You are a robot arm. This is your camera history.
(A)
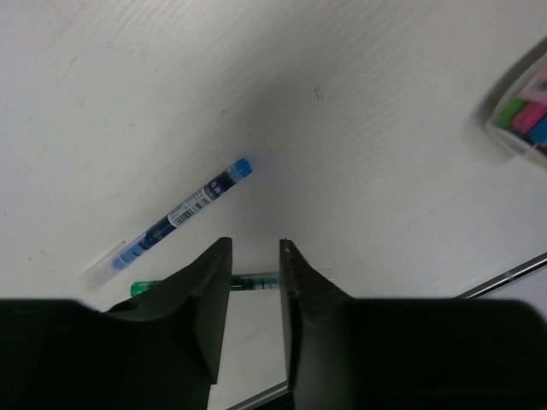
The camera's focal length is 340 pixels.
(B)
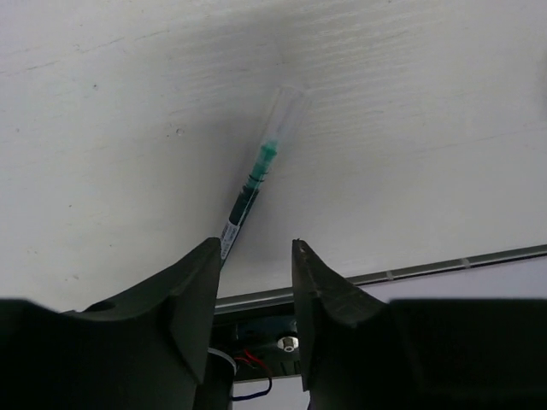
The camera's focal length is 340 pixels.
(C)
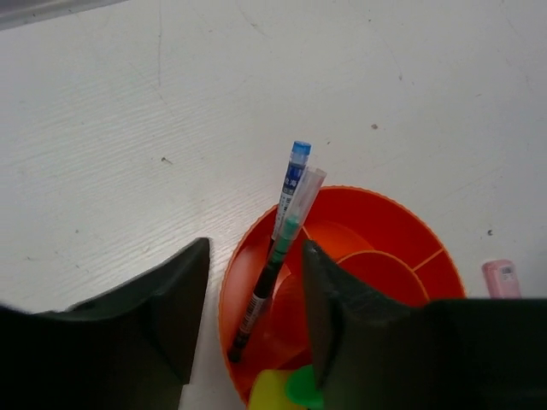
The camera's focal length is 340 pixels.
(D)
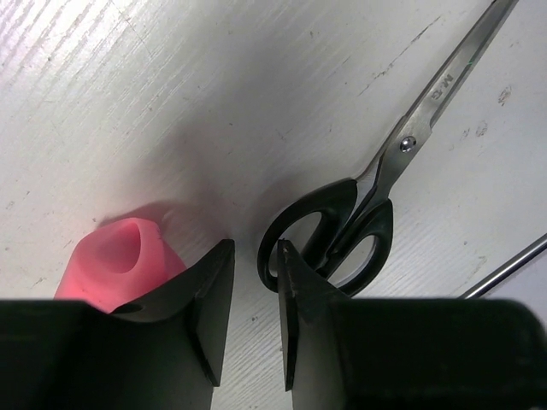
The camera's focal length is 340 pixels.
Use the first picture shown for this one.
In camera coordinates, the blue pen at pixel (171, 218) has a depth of 8.0 in.
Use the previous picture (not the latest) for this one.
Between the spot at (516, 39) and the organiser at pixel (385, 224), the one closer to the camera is the organiser at pixel (385, 224).
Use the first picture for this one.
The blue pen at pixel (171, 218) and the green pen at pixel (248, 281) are 2.9 in apart.
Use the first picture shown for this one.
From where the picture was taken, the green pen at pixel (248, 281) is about 9.4 in away.
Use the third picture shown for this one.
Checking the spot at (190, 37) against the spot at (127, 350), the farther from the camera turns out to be the spot at (190, 37).
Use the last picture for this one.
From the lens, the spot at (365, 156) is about 5.6 in away.
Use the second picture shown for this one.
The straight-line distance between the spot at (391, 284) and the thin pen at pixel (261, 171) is 5.4 in.
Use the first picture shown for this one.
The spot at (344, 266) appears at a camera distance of 9.4 in.
